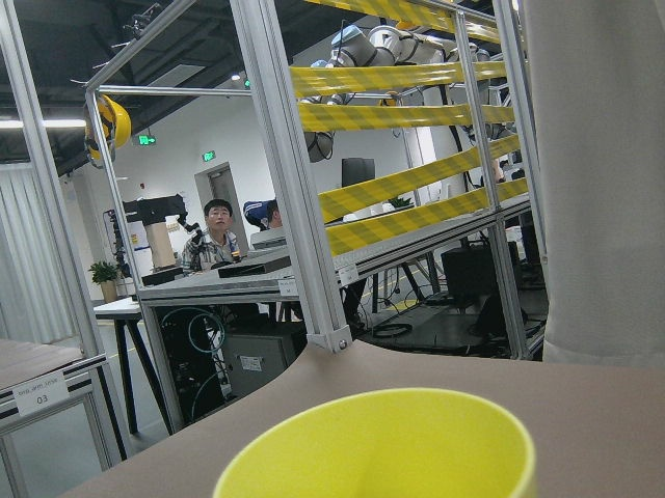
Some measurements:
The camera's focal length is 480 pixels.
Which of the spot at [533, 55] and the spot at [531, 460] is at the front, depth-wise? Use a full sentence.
Of the two, the spot at [533, 55] and the spot at [531, 460], the one nearest the camera is the spot at [531, 460].
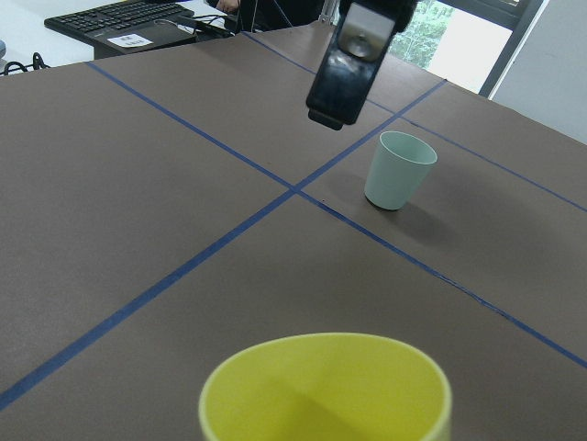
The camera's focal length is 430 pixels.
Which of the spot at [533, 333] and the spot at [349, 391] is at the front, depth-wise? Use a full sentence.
Of the two, the spot at [533, 333] and the spot at [349, 391], the one nearest the camera is the spot at [349, 391].
